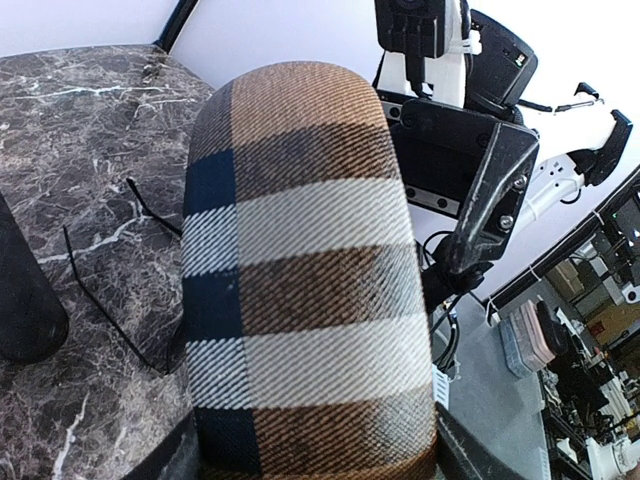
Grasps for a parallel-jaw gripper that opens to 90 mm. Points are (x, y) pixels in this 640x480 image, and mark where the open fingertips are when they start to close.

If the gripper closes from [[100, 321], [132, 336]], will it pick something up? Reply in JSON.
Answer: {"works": false, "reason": "slips"}

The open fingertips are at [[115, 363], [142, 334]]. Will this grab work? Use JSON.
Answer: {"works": true}

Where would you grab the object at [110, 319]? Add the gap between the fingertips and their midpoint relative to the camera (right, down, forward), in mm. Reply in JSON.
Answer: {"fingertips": [[103, 337], [129, 320]], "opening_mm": 28, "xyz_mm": [-153, 69, 235]}

